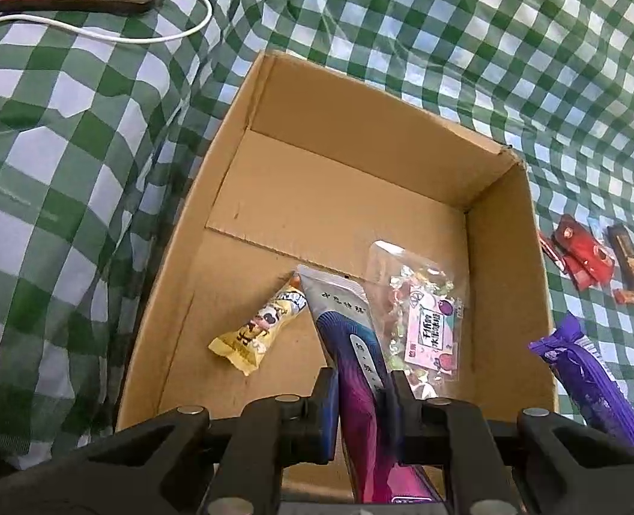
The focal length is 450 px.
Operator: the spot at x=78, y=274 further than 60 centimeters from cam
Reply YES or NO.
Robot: NO.
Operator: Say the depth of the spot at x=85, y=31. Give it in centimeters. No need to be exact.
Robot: 26
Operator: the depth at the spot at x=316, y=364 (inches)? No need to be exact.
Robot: 14
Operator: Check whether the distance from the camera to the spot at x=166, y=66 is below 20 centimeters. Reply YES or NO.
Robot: NO.
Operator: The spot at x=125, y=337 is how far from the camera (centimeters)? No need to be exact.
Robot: 31
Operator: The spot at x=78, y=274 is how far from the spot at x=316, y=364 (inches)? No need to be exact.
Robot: 8
